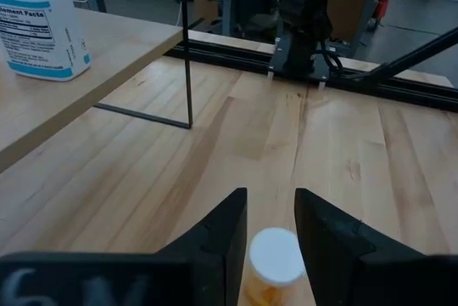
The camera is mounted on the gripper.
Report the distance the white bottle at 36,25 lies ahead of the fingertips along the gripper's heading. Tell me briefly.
That'd be 4.1 inches.
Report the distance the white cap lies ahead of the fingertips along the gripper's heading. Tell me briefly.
That'd be 2.7 inches.
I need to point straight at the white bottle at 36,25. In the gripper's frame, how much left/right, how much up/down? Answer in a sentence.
It's 6.1 inches to the left and 2.9 inches up in the gripper's frame.
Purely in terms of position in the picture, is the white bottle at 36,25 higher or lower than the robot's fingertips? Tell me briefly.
The white bottle at 36,25 is higher in the picture.
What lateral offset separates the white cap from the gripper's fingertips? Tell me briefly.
Probably 0.3 inches to the right.
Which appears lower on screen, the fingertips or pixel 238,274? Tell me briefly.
In the picture, pixel 238,274 appears lower than the fingertips.
